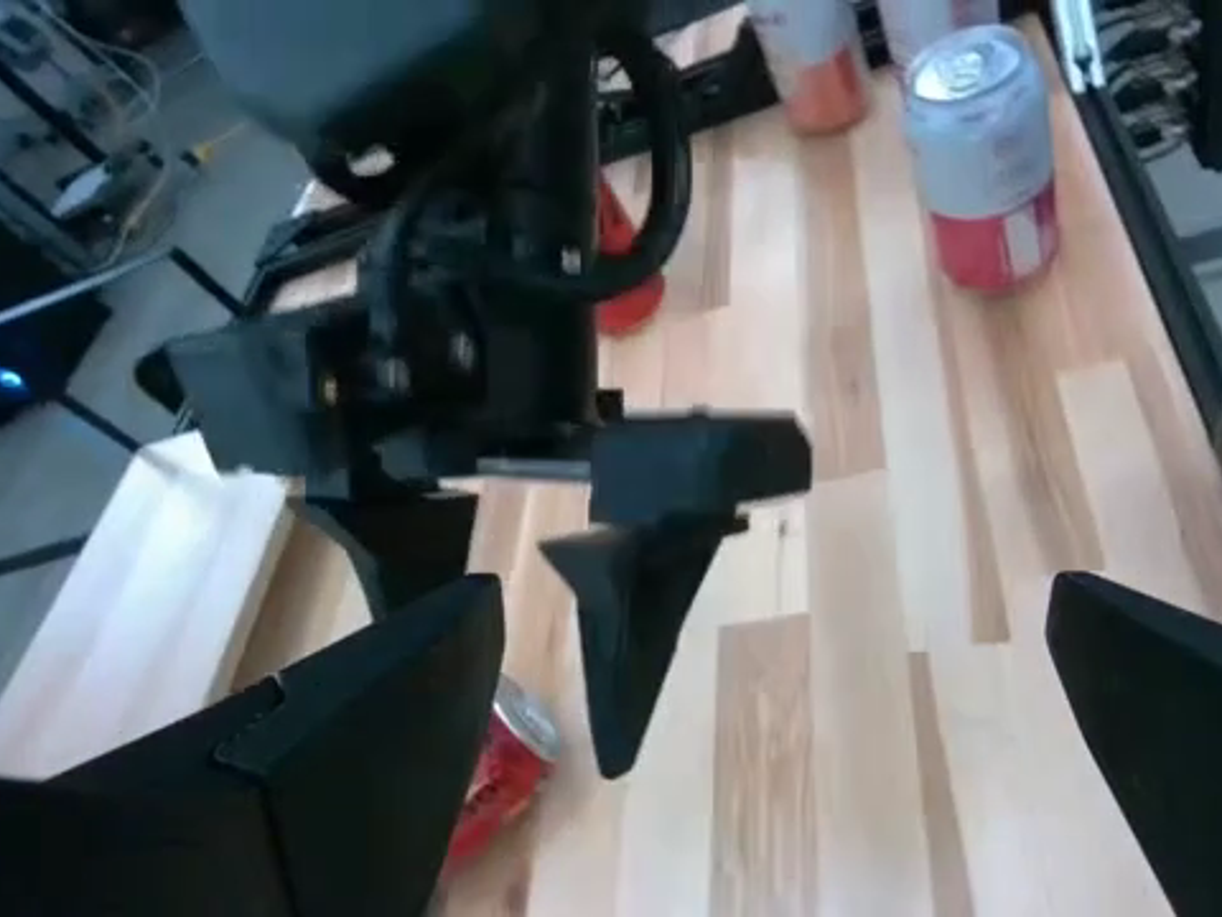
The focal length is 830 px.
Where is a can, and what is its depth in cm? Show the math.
Position in the image: (978, 90)
Opposite edges: (915, 165), (1052, 153)
Span in pixels = √((1052 - 915)² + (165 - 153)²) = 138 px
Physical span ≈ 6.6 cm
Distance from the camera = focal length × physical span / span in pixels = 830 × 6.6 / 138 = 39.7 cm
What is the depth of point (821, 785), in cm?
33.8
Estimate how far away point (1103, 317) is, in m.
0.414
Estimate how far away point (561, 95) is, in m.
0.215
